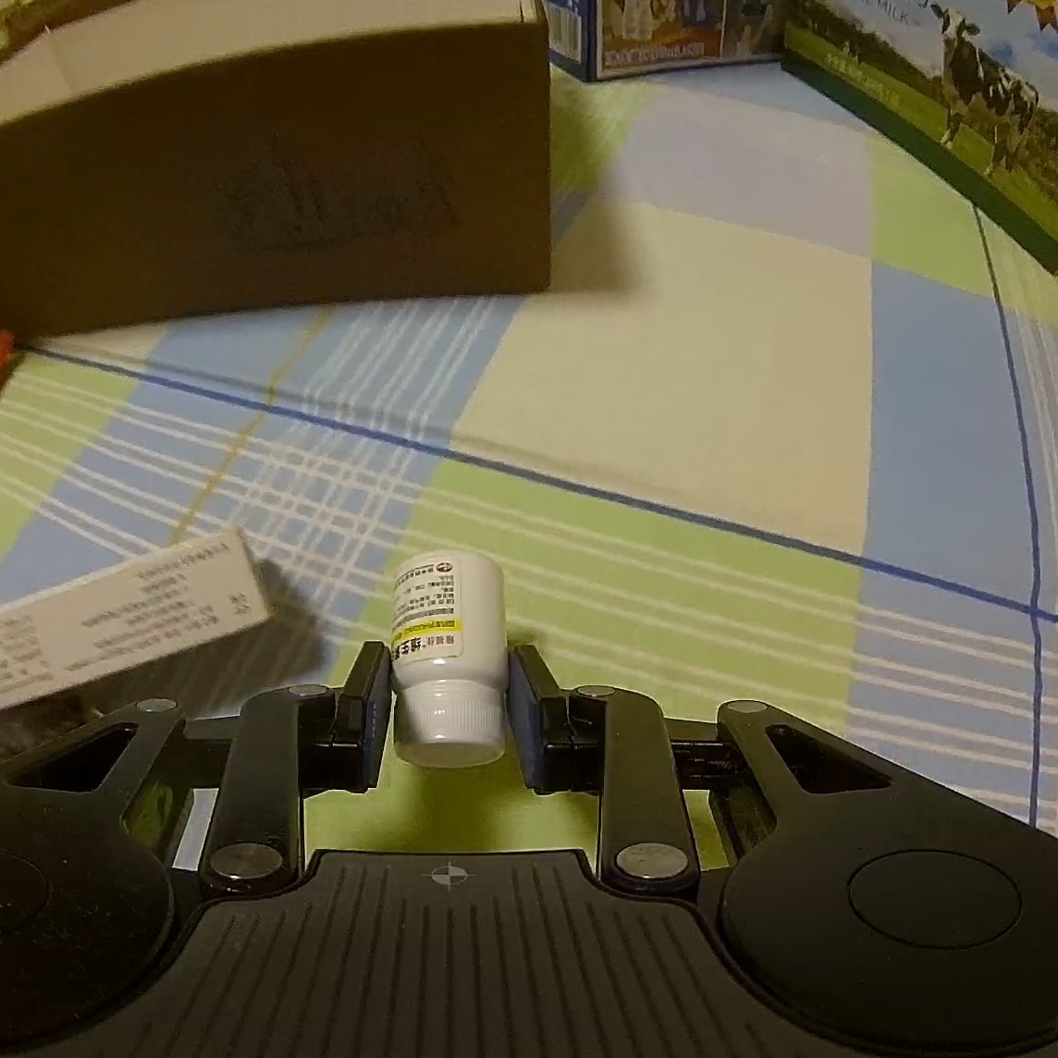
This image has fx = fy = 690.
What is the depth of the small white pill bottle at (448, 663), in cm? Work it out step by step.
True size ≈ 4.4 cm
Opposite edges: (448, 551), (448, 768)
Size in pixels = 768 - 551 = 217 px
Depth = focal length · true size / size in pixels = 690 · 4.4 / 217 = 14.0 cm
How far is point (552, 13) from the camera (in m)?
0.39
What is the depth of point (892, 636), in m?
0.18
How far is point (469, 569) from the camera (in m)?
0.14
